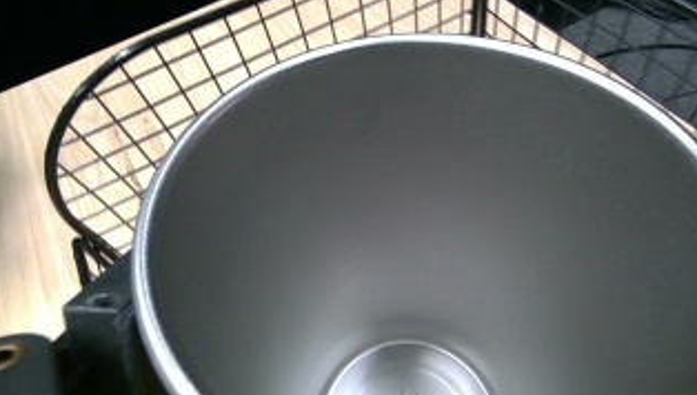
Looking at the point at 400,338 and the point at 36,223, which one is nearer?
the point at 400,338

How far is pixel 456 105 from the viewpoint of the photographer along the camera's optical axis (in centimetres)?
9.5

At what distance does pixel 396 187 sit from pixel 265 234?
31 millimetres

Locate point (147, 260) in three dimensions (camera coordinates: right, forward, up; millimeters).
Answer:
(-27, 67, -9)

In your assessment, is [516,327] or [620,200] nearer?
[620,200]

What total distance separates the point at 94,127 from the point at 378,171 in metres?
0.358

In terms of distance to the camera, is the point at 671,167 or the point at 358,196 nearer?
the point at 671,167

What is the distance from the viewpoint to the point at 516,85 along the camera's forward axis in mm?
88

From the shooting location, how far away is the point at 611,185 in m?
0.084

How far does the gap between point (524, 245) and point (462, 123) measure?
0.098 ft

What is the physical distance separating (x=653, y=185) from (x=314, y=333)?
3.13 inches

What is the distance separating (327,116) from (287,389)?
60mm

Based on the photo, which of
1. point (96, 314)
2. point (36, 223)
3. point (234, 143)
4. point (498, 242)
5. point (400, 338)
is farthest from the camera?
point (36, 223)

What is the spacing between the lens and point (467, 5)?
1.337 feet

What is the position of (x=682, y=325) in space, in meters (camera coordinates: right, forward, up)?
(0.051, 0.070, -0.019)

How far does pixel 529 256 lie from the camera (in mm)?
102

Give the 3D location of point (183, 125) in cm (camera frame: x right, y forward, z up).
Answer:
(-12.7, 37.7, 5.6)

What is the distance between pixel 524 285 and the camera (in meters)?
0.105

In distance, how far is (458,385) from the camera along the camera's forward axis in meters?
0.124

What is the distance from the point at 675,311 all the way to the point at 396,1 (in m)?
0.403

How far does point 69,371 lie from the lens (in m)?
0.065

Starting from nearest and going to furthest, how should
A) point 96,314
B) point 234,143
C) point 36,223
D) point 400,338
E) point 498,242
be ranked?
point 96,314, point 234,143, point 498,242, point 400,338, point 36,223

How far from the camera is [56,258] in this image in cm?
32.3
